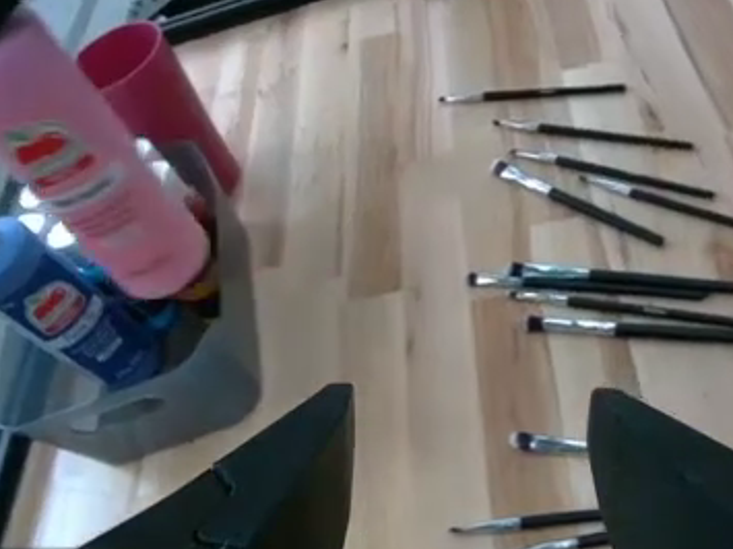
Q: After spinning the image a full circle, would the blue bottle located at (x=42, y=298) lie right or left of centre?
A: left
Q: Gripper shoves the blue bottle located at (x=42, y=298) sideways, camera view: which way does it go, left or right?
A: left
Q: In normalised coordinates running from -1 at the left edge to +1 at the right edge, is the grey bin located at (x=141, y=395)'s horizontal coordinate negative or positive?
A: negative
